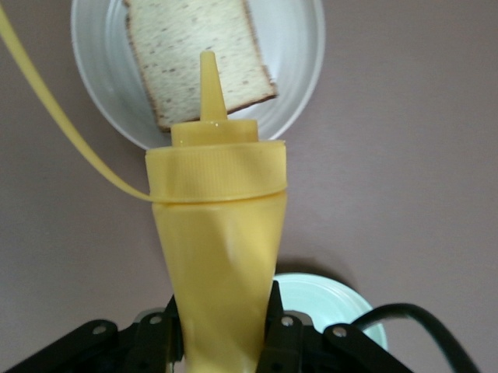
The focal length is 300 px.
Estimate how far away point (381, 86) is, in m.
0.28
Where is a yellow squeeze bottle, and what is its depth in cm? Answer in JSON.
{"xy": [220, 179], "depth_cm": 8.3}
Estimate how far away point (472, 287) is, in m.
0.33
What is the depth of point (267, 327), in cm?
12.1
